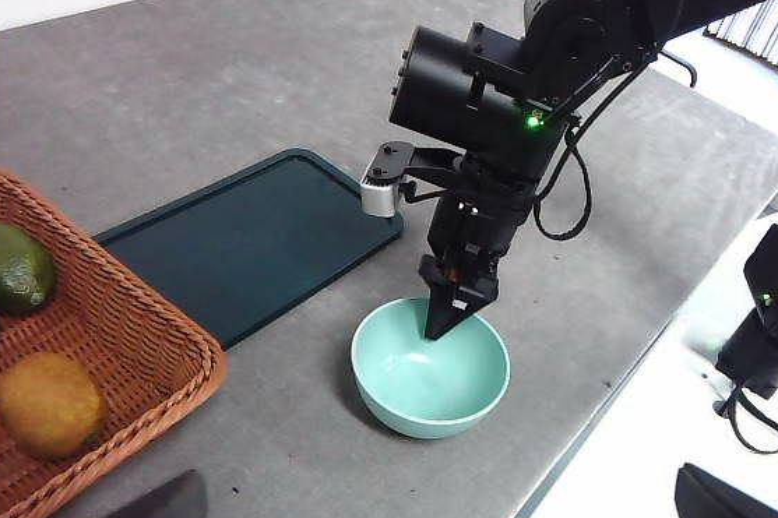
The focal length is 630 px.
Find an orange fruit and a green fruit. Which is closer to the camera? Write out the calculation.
Orange fruit: at (45, 404), depth ≈ 38.9 cm
Green fruit: at (16, 268), depth ≈ 44.8 cm
Comparison: 38.9 < 44.8
Closer: orange fruit
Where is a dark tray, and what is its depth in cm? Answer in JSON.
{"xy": [245, 233], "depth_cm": 59.3}
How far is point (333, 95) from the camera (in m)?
0.785
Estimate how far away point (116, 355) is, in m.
0.472
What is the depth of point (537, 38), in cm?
36.1
